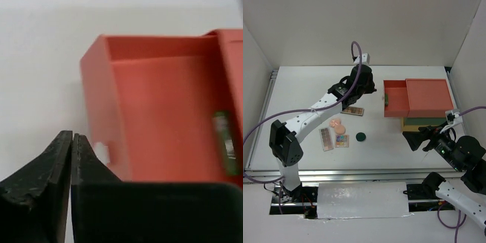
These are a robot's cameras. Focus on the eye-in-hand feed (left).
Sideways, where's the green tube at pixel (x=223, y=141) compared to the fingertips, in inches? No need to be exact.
right by 6 inches
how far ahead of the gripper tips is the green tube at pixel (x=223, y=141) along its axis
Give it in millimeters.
80 millimeters
